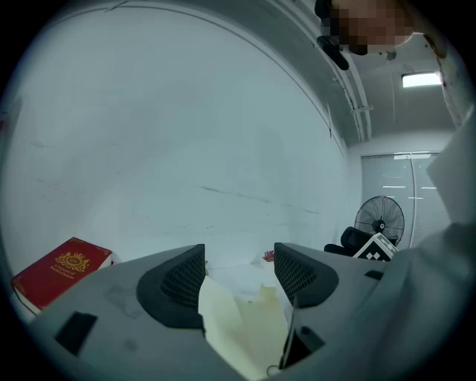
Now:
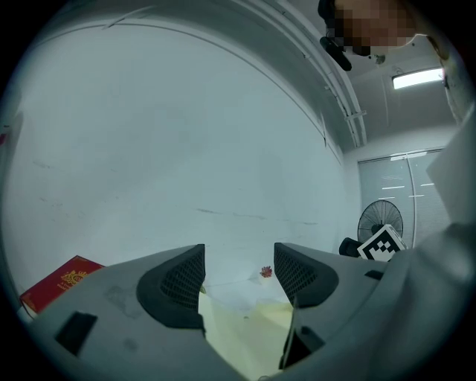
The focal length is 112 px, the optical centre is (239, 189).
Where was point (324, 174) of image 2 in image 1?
[328, 164]
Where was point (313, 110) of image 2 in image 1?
[319, 100]
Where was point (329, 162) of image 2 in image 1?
[333, 153]
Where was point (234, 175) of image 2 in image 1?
[240, 155]
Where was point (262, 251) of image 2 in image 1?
[264, 236]
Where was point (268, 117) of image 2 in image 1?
[275, 101]
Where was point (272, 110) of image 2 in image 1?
[279, 95]
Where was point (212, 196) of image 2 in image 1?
[217, 174]
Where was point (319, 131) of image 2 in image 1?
[325, 121]
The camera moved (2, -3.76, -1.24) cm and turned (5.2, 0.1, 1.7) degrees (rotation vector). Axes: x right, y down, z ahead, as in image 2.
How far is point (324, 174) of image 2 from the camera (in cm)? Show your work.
Match in image 1: (328, 164)
Lens distortion: too large to triangulate
Estimated depth ≈ 101.8 cm
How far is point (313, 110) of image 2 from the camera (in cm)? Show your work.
Match in image 1: (319, 100)
Lens distortion: too large to triangulate
Estimated depth ≈ 124.1 cm
